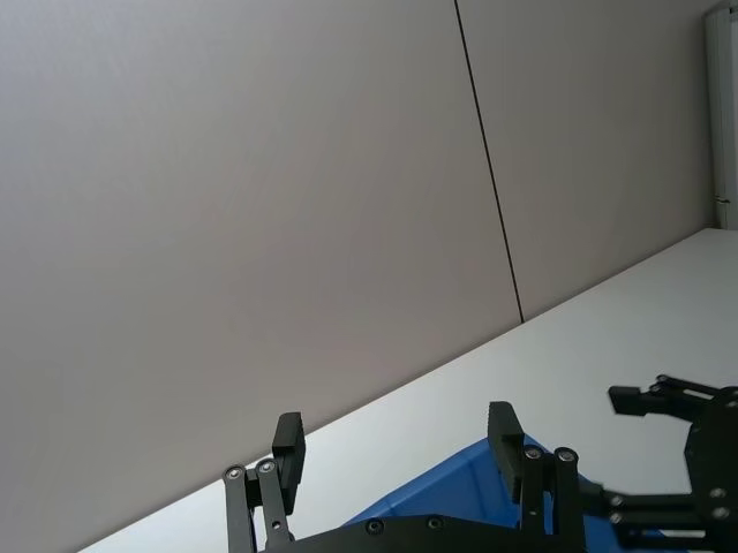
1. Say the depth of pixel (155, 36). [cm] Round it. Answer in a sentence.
Pixel (155, 36) has a depth from the camera of 44 cm.
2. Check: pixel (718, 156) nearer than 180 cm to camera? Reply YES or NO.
YES
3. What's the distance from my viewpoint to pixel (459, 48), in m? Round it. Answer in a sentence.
The z-distance from the camera to pixel (459, 48) is 0.57 m.
